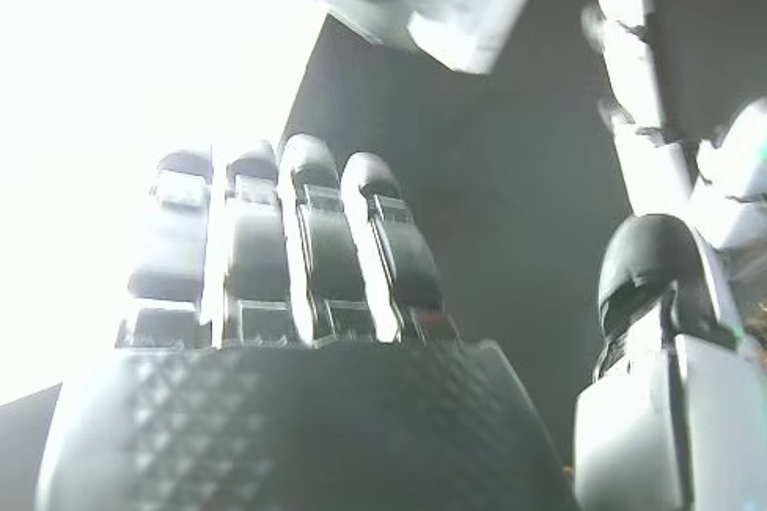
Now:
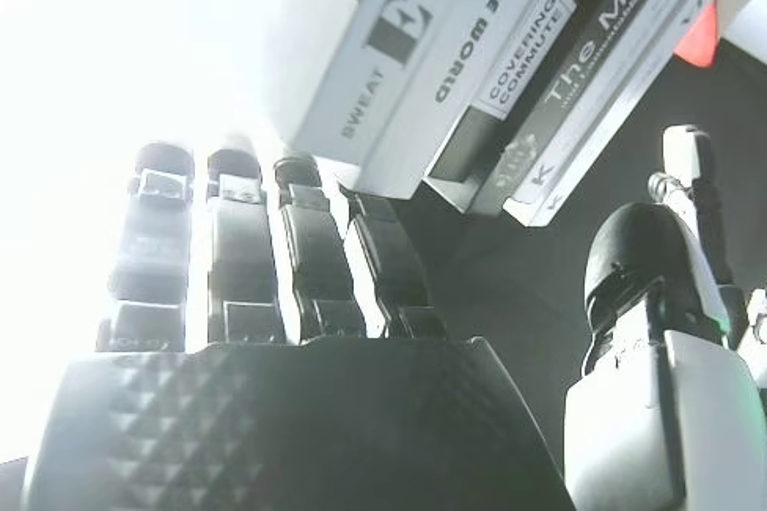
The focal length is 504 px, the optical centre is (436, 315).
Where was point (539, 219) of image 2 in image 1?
[477, 63]
